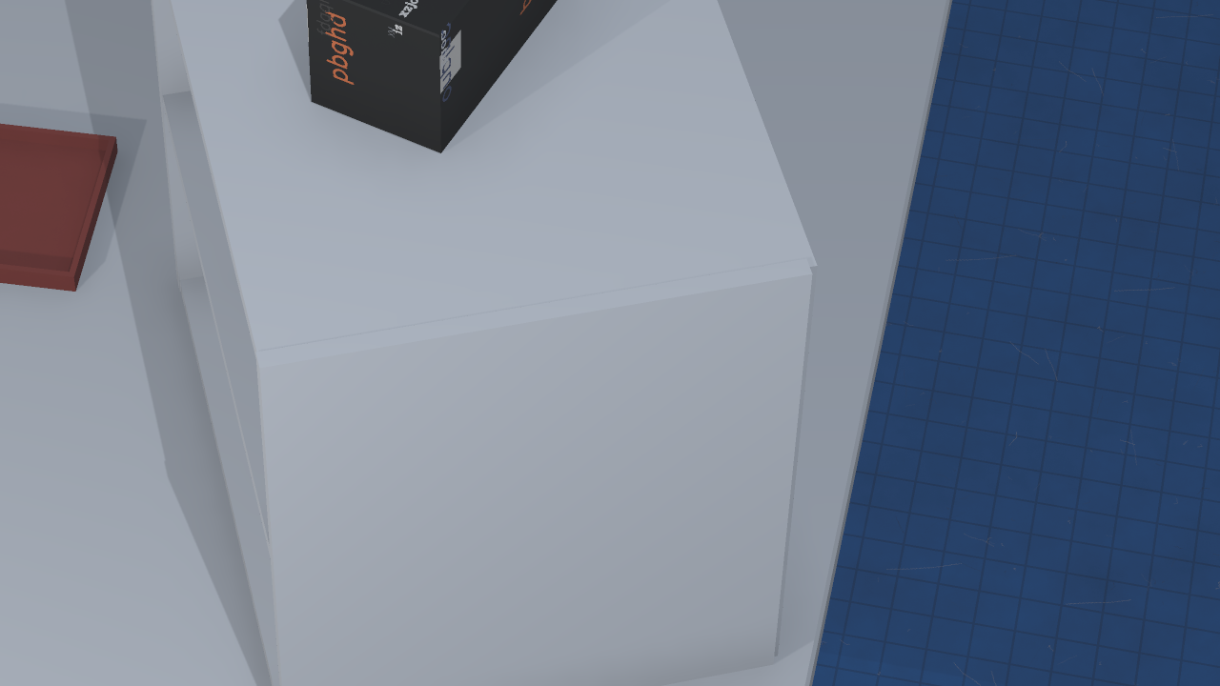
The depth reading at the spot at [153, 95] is 6.7 feet.
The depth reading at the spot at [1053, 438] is 9.1 feet.
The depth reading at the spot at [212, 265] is 5.8 feet.
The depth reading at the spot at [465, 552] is 5.5 feet.
